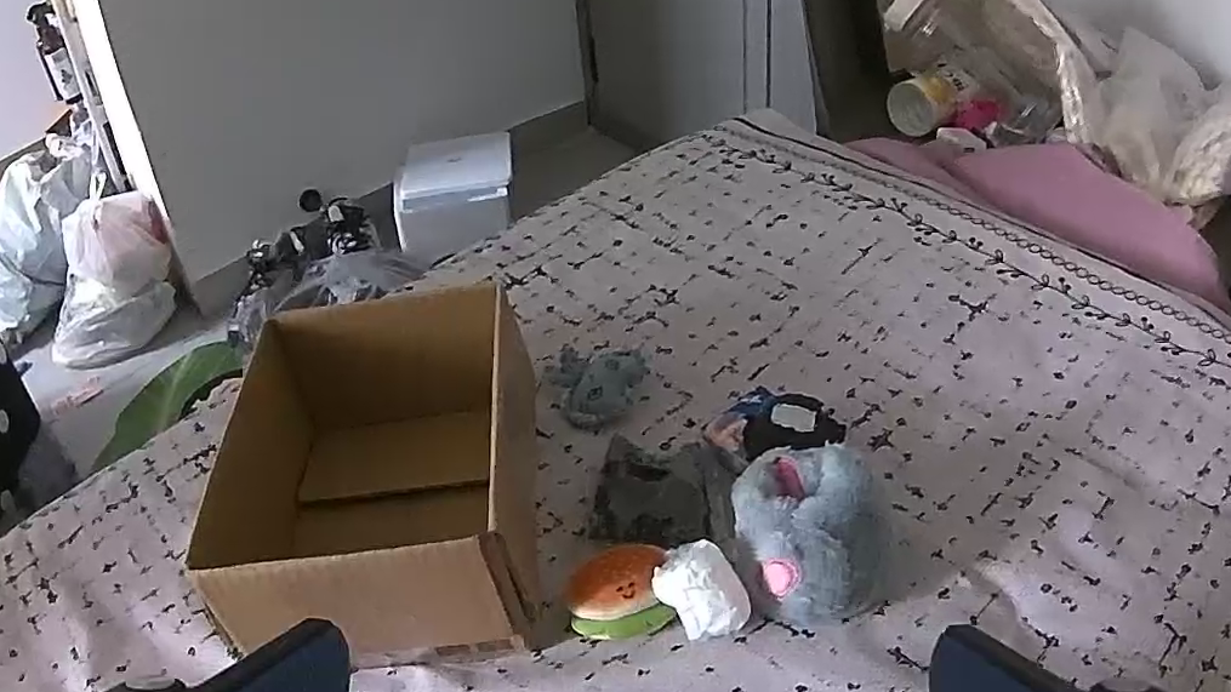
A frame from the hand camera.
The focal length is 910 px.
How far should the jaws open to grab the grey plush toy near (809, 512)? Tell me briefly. The grey plush toy near (809, 512): about 7.2 cm.
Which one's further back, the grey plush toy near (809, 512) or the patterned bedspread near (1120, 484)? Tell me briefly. The patterned bedspread is deeper.
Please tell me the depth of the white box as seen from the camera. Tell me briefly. Estimated at 148.6 cm.
